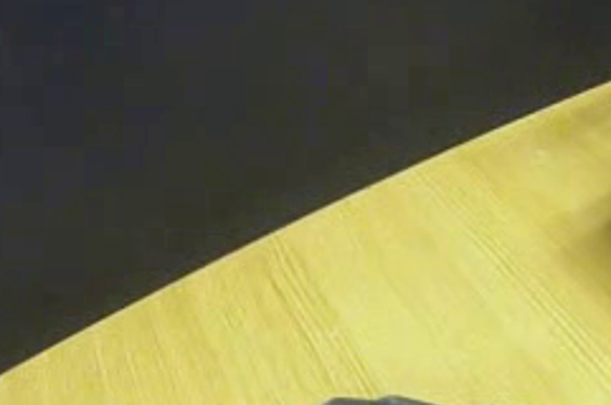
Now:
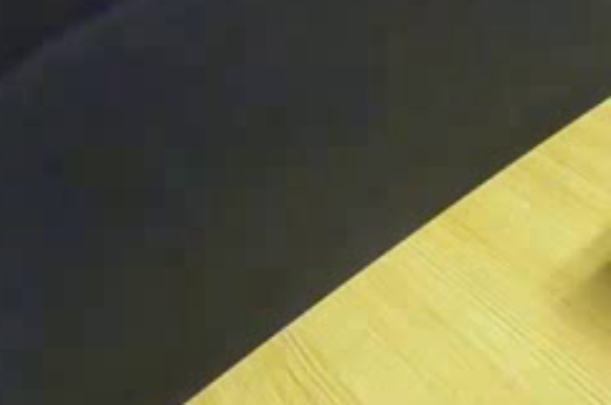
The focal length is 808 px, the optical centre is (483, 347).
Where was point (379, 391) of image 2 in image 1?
[357, 306]
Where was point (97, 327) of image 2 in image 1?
[84, 198]
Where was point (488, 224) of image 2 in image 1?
[498, 164]
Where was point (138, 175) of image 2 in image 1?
[162, 47]
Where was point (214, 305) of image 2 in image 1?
[206, 197]
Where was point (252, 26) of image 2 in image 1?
out of view
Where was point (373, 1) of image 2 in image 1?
out of view
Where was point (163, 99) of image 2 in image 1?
out of view
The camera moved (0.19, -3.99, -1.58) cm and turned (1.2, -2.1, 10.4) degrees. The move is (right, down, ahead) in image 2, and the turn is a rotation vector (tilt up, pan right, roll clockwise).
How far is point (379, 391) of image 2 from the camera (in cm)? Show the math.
Same point in image 1: (357, 306)
Lens distortion: too large to triangulate
Depth ≈ 57.8 cm
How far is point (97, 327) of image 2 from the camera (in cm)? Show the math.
Same point in image 1: (84, 198)
Lens distortion: too large to triangulate
Depth ≈ 52.6 cm
